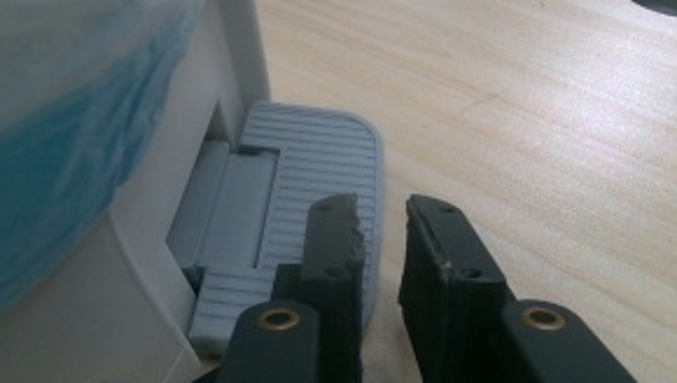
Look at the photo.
**Question:** Depth reading at the desk at column 561, row 122? Measure in inches.
**Answer:** about 7.5 inches

**Question:** Depth reading at the spot at pixel column 465, row 159? Measure in inches.
**Answer:** about 7.1 inches

**Question:** Depth reading at the spot at pixel column 563, row 78? Measure in inches.
**Answer:** about 8.0 inches

